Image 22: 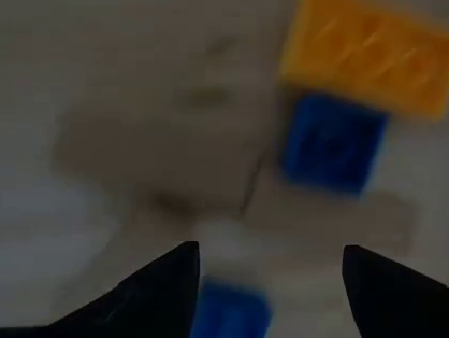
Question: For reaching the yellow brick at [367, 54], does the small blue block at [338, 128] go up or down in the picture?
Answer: up

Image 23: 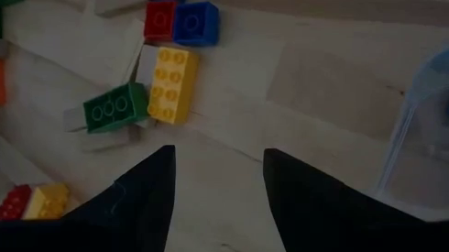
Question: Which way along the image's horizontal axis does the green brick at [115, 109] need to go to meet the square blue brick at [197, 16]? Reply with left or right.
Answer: right

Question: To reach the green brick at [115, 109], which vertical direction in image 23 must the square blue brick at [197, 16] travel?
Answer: down

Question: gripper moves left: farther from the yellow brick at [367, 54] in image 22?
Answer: Yes.

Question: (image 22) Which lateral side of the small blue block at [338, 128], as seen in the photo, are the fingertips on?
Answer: left

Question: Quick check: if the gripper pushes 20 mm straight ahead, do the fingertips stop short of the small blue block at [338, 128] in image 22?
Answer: Yes.

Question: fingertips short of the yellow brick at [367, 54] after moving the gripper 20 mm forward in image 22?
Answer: Yes.

